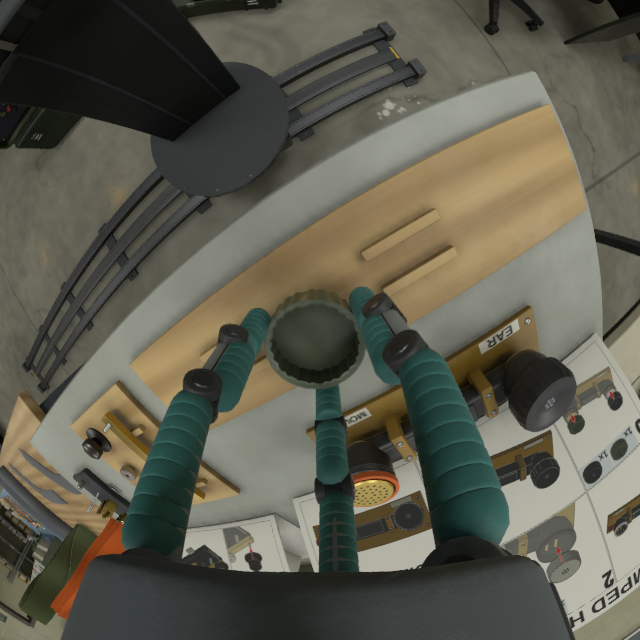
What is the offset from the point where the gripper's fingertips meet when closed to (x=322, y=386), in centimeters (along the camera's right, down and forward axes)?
(0.4, 2.7, 0.7)

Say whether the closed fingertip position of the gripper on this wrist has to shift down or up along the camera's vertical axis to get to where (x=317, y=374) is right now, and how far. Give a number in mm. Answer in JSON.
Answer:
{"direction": "down", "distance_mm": 21}

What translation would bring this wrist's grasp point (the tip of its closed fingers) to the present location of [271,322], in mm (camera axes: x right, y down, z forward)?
(-24, -13, -10)

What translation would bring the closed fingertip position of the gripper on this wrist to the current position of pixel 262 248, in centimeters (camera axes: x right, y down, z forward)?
(-3.8, -6.5, 2.5)

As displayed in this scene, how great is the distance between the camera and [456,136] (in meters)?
0.157

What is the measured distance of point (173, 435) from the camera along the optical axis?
0.069 meters

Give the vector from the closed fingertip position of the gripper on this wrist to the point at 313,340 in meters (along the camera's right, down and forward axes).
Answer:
(-0.002, -0.002, 0.013)

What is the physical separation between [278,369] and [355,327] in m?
0.053

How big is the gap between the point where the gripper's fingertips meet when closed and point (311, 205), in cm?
9.3

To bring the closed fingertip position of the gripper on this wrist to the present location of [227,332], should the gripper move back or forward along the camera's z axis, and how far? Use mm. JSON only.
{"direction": "back", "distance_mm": 38}

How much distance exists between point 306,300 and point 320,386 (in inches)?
2.24

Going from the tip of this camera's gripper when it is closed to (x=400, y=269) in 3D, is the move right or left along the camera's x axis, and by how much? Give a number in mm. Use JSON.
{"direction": "right", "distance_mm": 58}

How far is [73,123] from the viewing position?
0.714 meters

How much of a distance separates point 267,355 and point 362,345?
56 millimetres

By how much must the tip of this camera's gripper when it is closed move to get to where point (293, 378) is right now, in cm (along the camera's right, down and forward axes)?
(-1.4, 2.1, 0.5)

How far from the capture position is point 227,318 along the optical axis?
20.3 cm

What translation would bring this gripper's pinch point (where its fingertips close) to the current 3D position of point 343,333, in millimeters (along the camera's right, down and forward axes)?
(17, -6, 11)

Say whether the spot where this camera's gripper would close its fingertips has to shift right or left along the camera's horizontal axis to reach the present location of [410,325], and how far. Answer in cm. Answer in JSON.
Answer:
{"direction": "right", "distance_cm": 7.4}

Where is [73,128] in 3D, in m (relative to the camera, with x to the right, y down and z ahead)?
(-1.170, -0.909, 0.751)

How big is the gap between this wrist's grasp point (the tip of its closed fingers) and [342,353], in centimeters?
2.5
